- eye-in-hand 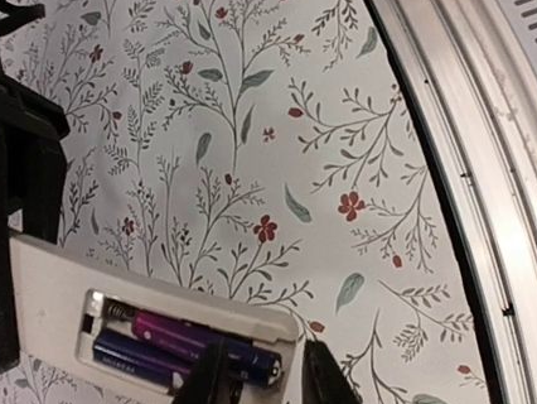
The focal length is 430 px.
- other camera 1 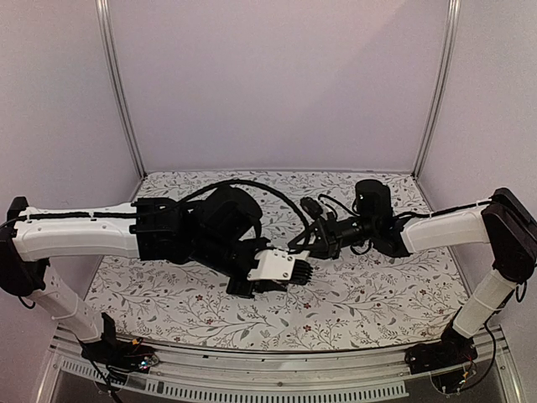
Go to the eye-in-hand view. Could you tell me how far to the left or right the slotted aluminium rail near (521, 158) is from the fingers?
16.8 cm to the right
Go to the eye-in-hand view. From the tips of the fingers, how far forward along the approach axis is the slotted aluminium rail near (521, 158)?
16.1 cm
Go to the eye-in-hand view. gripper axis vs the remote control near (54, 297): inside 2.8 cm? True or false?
False
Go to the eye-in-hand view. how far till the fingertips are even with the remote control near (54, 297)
2.1 cm
